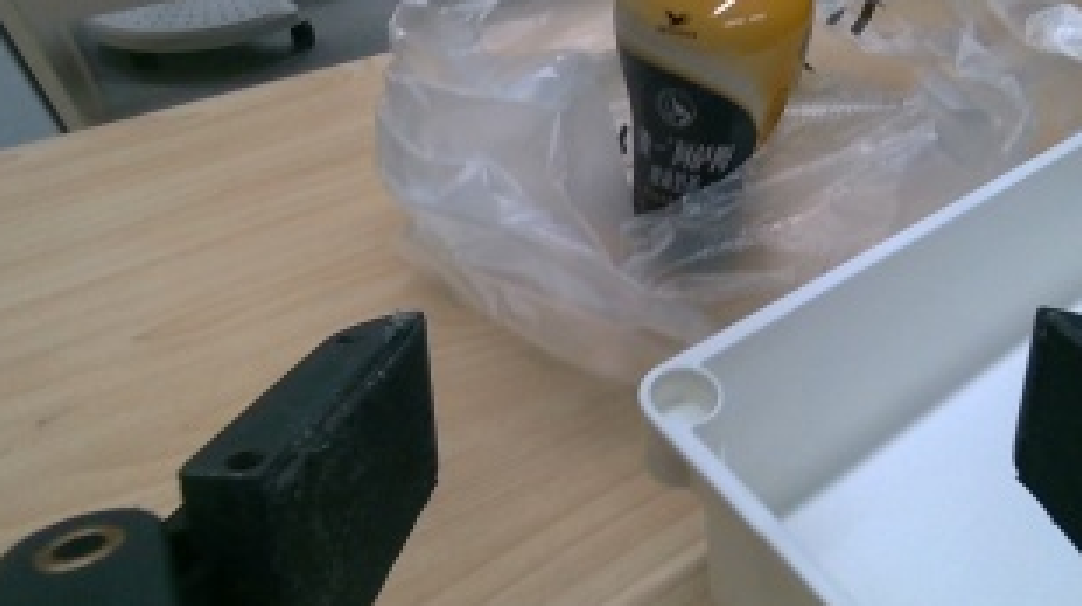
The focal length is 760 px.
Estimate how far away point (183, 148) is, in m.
0.385
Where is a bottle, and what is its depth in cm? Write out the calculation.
Pixel: (712, 47)
Edge pixels: (621, 54), (809, 33)
Apparent size = sqrt((809 - 621)^2 + (54 - 33)^2) = 189 px
Physical size: about 5.5 cm
Distance = focal length * physical size / apparent size = 760 * 5.5 / 189 = 22.1 cm
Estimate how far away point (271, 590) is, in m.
0.065
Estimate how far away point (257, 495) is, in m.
0.063
